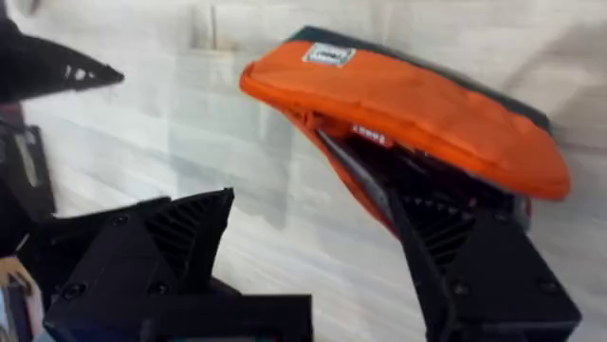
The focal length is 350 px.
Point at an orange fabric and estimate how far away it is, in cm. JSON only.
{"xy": [377, 93], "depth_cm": 20.0}
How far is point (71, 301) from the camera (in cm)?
10.6
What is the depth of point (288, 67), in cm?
25.7
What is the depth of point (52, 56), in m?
0.19
